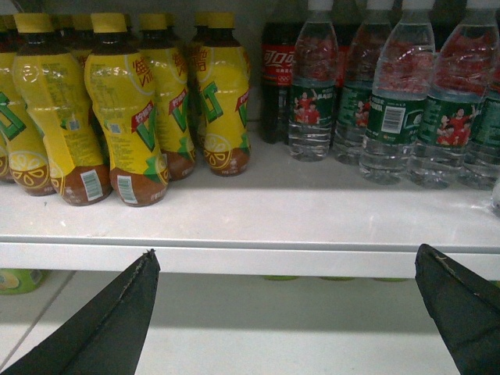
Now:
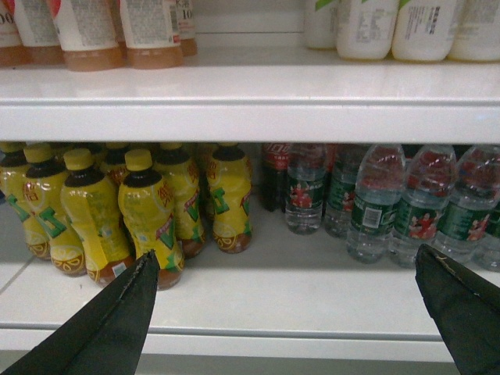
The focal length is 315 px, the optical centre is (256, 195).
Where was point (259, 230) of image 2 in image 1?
[259, 158]
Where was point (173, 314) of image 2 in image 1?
[154, 227]
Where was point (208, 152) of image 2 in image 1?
[199, 44]
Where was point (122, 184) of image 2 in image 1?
[89, 56]
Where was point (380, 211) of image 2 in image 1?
[403, 109]
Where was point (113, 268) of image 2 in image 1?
[82, 175]
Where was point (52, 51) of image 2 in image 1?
out of view
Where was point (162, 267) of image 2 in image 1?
[140, 172]
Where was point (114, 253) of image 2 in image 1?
[83, 156]
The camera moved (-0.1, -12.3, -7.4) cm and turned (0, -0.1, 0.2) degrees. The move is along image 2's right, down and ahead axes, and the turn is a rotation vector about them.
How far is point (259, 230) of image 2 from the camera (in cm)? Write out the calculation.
In image 1: (259, 158)
Lens distortion: small
With the camera's turn undone = (259, 158) rotated by (0, 0.1, -0.2) degrees = (259, 158)
Shift in y = 158 − 230 = -72 px
Pixels from centre = 158 − 195 = -37 px
Depth = (focal length × move down − pixels from centre × move ahead) ÷ shift = (315 × (-12.3) − (-37) × (-7.4)) ÷ (-72) = (-3874.5 − 273.8) ÷ (-72) = -4148.3 ÷ (-72) = 57.6 cm
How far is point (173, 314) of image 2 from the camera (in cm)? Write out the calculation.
In image 1: (154, 227)
Lens distortion: small
With the camera's turn undone = (154, 227) rotated by (0, 0.1, -0.2) degrees = (155, 227)
Shift in y = 227 − 314 = -87 px
Pixels from centre = 227 − 195 = 32 px
Depth = (focal length × move down − pixels from centre × move ahead) ÷ shift = (315 × (-12.3) − 32 × (-7.4)) ÷ (-87) = (-3874.5 − (-236.8)) ÷ (-87) = -3637.7 ÷ (-87) = 41.8 cm
